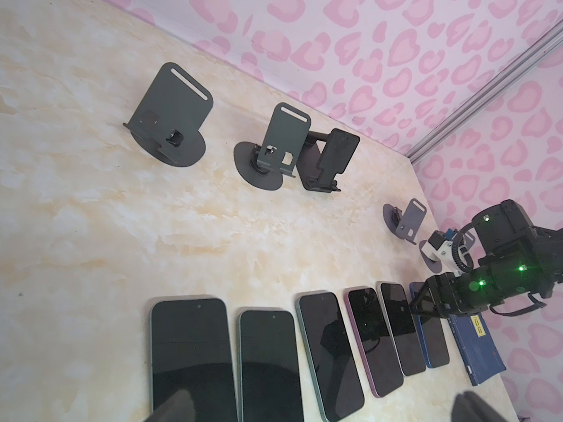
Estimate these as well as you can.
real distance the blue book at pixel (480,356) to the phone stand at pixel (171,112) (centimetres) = 69.0
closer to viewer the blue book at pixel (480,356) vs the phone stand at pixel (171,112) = phone stand
